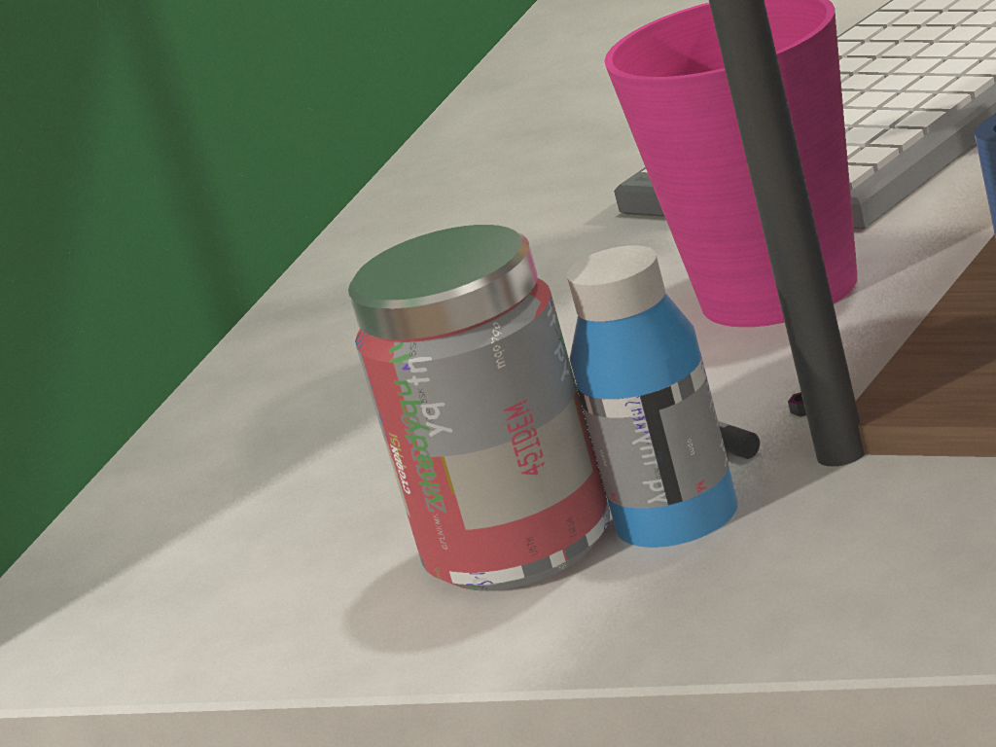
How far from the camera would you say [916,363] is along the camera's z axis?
0.985m

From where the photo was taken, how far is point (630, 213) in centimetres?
122.0

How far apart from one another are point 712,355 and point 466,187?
275 mm

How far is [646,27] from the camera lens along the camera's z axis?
3.585 ft

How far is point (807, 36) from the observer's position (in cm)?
103.1

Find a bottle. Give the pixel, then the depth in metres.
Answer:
(647,402), 0.911 metres

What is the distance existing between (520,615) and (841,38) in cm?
48.5

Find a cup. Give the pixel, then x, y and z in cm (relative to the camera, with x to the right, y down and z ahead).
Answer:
[712,156], at (7.9, -8.0, 104.0)

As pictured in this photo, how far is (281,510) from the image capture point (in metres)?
1.037

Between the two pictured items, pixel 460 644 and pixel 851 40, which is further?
pixel 851 40

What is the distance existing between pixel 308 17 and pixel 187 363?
209 mm

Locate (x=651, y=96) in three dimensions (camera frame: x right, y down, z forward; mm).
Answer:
(56, -102, 1037)

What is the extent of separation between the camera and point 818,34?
103.4 cm

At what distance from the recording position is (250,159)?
4.091 feet

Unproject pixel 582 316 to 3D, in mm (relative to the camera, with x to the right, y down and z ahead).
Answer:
(27, -19, 914)

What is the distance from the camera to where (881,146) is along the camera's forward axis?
1.173 m

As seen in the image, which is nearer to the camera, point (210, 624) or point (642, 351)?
point (642, 351)

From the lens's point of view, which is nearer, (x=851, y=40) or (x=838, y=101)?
(x=838, y=101)

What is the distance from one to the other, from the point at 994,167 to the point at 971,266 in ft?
0.273
